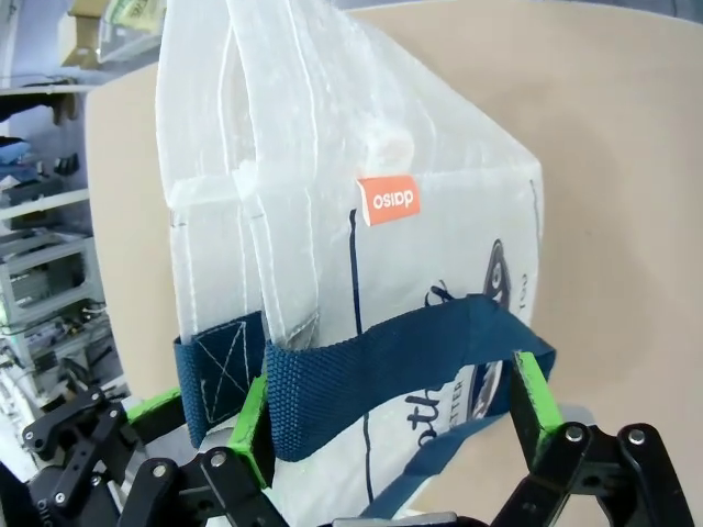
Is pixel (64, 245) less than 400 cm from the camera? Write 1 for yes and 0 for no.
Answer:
1
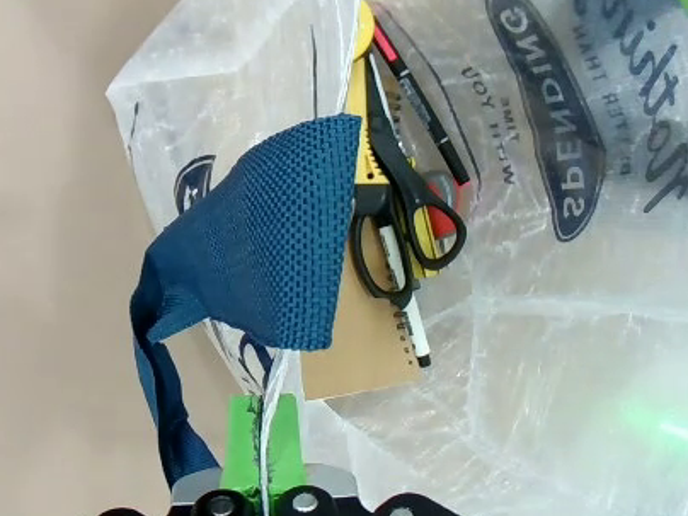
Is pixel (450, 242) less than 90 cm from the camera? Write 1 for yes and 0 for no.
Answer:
1
